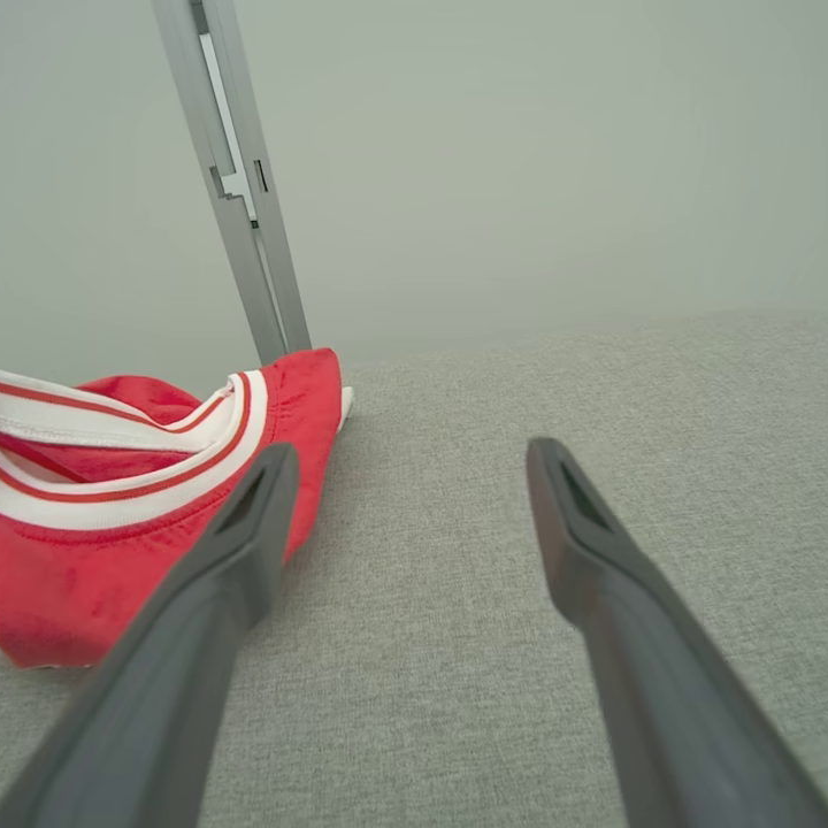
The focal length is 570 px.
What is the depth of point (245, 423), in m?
0.27
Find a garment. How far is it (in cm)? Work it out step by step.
Location: (61, 487)
Edges: (52, 384), (60, 664)
Size in pixels = √((60 - 52)² + (664 - 384)²) = 280 px
Actual size ≈ 10.3 cm
Depth = focal length · actual size / size in pixels = 570 · 10.3 / 280 = 21.0 cm
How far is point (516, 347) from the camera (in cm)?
45.3
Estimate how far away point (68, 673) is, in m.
0.23
